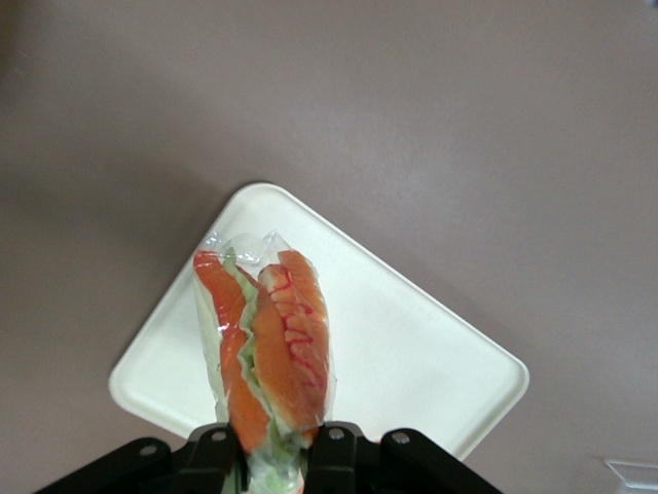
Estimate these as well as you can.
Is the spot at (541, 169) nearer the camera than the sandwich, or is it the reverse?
sandwich
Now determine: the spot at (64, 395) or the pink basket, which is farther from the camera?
no pink basket in view
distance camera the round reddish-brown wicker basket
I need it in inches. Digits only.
not in the image
